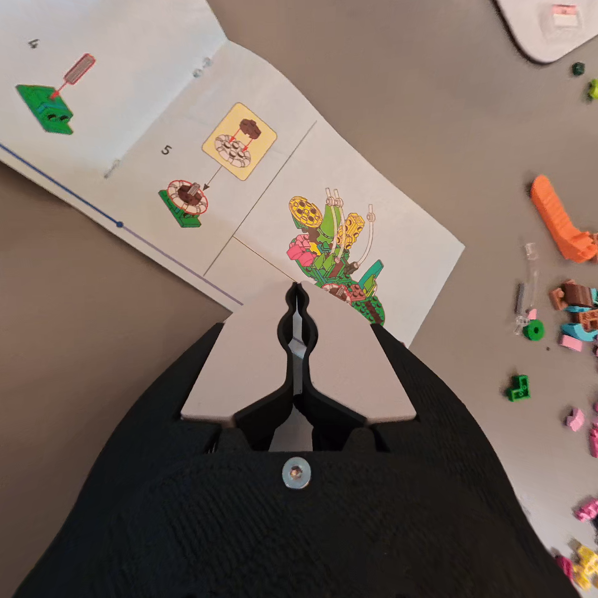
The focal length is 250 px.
The point at column 87, row 527 or the point at column 59, row 76: which one is farther away from the camera? Reply in plain English. The point at column 59, row 76 is more distant.
Please tell me whether the point at column 100, row 49 or the point at column 456, row 292 is farther from the camera. Reply in plain English. The point at column 456, row 292 is deeper.
Which object, the point at column 461, row 374 or the point at column 14, row 200, has more distance to the camera? Reply in plain English. The point at column 461, row 374 is the more distant one.
In this picture, how far from the camera is the point at column 521, row 158? Reply in plain English. I'd estimate 19.0 centimeters.
If I drew a straight line from the point at column 521, row 158 to the point at column 461, row 374, how long would it be? Reply in plain English. It comes to 17.0 centimeters.
